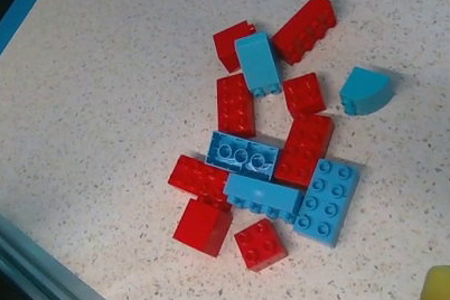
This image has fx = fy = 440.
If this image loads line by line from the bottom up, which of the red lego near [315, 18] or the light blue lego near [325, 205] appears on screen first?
the light blue lego
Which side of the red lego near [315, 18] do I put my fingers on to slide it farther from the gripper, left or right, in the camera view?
left
